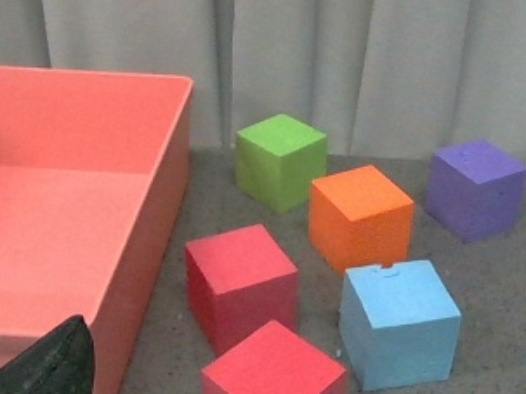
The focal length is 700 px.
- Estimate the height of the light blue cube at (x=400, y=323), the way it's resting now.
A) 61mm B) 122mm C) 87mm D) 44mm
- A) 61mm
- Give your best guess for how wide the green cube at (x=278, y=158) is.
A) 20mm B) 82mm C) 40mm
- B) 82mm
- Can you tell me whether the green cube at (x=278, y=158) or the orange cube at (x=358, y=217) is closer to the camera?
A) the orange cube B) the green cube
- A) the orange cube
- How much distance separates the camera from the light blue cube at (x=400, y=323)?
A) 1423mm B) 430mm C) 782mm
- B) 430mm
